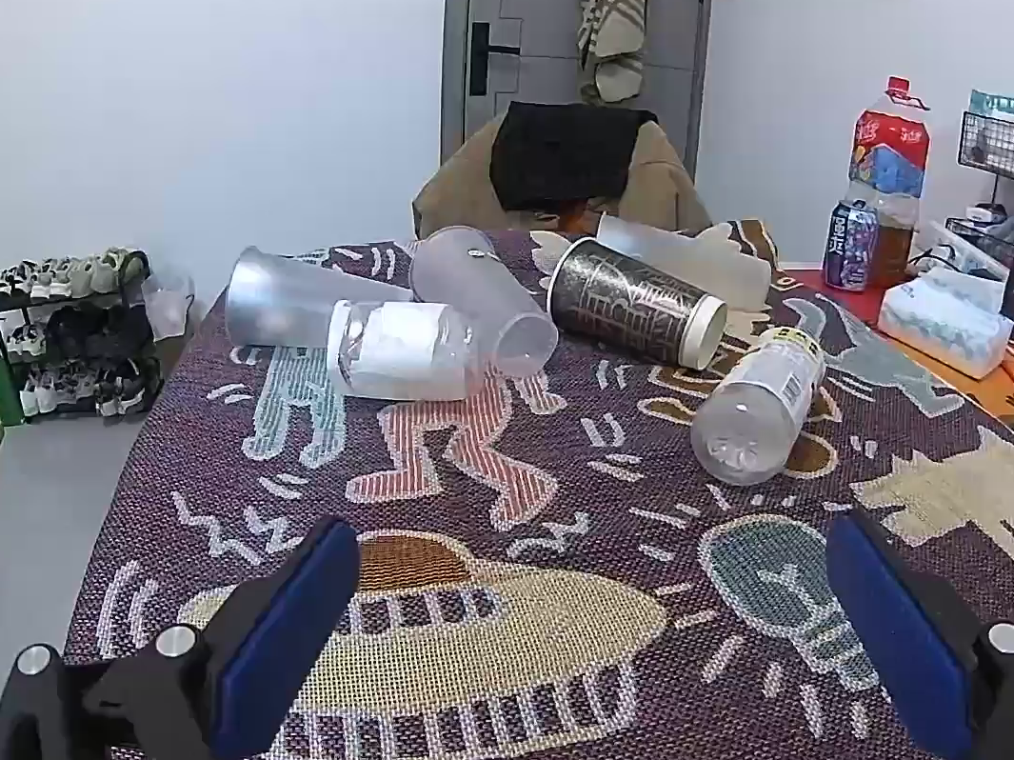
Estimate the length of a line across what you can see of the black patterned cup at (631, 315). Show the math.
True span ≈ 7.3 cm
Edges: (617, 347), (654, 268)
Span in the image = √((654 − 617)² + (347 − 268)²) = 87 px
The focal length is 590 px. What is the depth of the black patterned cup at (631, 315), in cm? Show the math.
Distance = focal length × true span / span in the image = 590 × 7.3 / 87 = 49.5 cm
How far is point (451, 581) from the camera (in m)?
0.268
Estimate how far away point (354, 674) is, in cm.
21.3
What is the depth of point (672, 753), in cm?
19.4
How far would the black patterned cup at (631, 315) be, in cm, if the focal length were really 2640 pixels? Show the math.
Distance = focal length × true span / span in the image = 2640 × 7.3 / 87 = 221.5 cm
